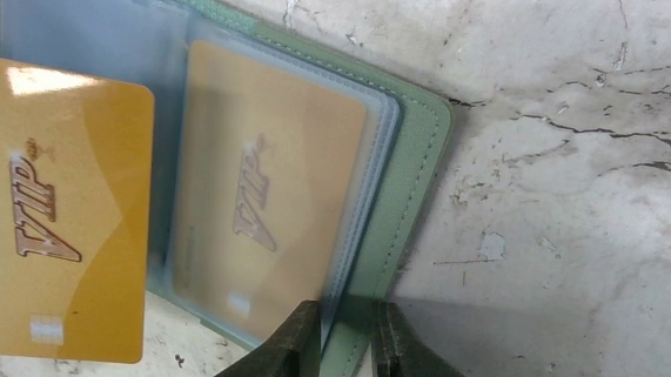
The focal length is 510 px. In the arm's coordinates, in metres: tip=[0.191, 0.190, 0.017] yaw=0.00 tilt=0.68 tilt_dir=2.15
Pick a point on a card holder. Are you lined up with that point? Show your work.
Card holder: pixel (383, 203)
Where the gripper would land, going straight down: (351, 308)
Gap right in the picture ≈ 0.010 m
Gap up in the picture ≈ 0.033 m
Picture right, in the arm's axes = (cos(yaw), sin(yaw)) = (cos(0.00), sin(0.00)) = (1.000, 0.000)
Picture up, in the arm's axes = (-sin(yaw), cos(yaw)) = (0.000, 1.000)
Move = gap right · picture right + gap up · picture up = 0.010 · (1.000, 0.000) + 0.033 · (0.000, 1.000) = (0.010, 0.033) m
Goal = tip + move = (0.191, 0.190) + (0.010, 0.033) = (0.201, 0.223) m
Length of the move = √(0.010² + 0.033²) = 0.034 m
Lined up (within 0.02 m)? 0.034 ≥ 0.02, so no
